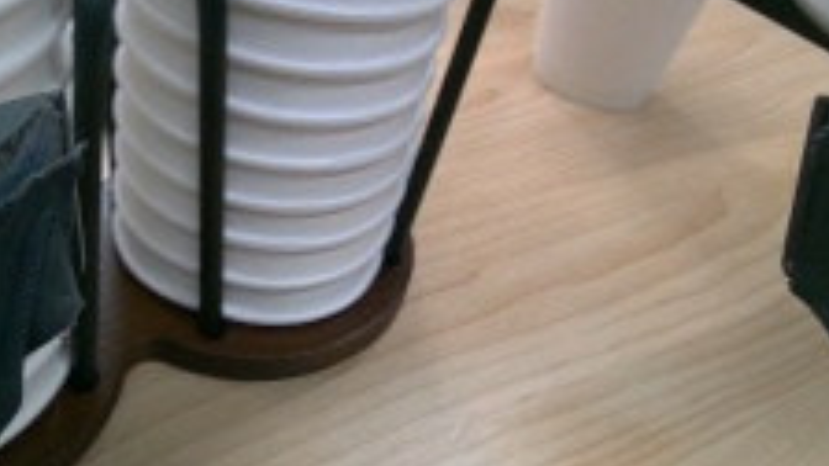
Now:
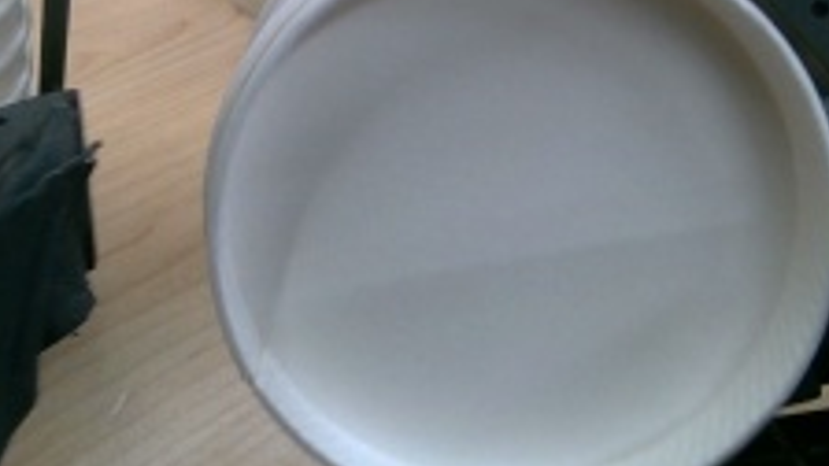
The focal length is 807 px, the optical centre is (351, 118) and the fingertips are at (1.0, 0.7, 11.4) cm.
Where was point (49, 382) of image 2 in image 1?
[391, 396]
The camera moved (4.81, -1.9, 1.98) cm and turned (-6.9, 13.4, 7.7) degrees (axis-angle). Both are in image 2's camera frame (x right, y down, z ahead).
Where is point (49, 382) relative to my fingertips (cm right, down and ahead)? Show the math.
Same point in image 1: (391, 396)
Lens distortion: small
With the camera's turn undone = (391, 396) rotated by (6.9, -13.4, -7.7) degrees = (233, 298)
Parallax in x = 233 − 49 = 184 px
Pixels from centre = 233 − 351 = -118 px
Depth = (focal length × move right − pixels from centre × move ahead) ÷ parallax = (807 × 4.81 − (-118) × 1.98) ÷ 184 = (3881.67 − (-233.64)) ÷ 184 = 4115.31 ÷ 184 = 22.4 cm
Right of the camera = (x − centre x) × depth ÷ focal length = (49 − 351) × 22.4 ÷ 807 = -8.4 cm
Down from the camera = (y − centre y) × depth ÷ focal length = (382 − 118) × 22.4 ÷ 807 = 7.3 cm
Offset = (right, down, depth) − fingertips = (-8.4, 7.3, 22.4) − (1.0, 0.7, 11.4) = (-9.4, 6.6, 11.0) cm
Between the fingers? no
